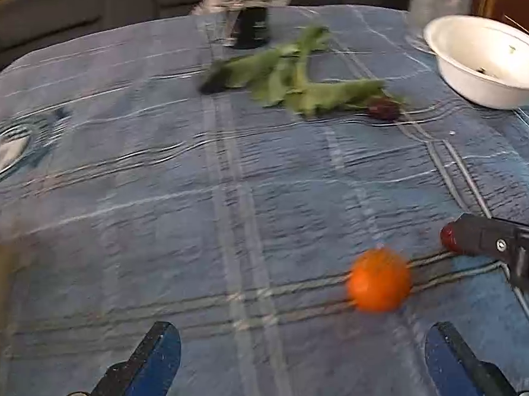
[INFO] the tangerine at [379, 281] grip opening (cm): 3
